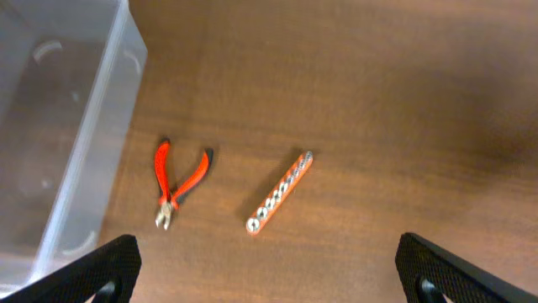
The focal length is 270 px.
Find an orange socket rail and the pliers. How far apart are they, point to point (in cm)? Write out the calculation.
Orange socket rail: pixel (277, 196), depth ≈ 32.9 cm
Pliers: pixel (171, 200), depth ≈ 32.7 cm
Gap in the image plane ≈ 12.8 cm
Depth gap = 32.9 − 32.7 = 0.2 cm
Distance = √(gap in the image plane² + depth gap²) = √(12.8² + 0.2²) = 12.8 cm
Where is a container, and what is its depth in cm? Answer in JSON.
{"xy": [73, 51], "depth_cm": 38.4}
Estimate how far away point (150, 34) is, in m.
0.399
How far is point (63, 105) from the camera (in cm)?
36.1
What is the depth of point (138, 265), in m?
0.094
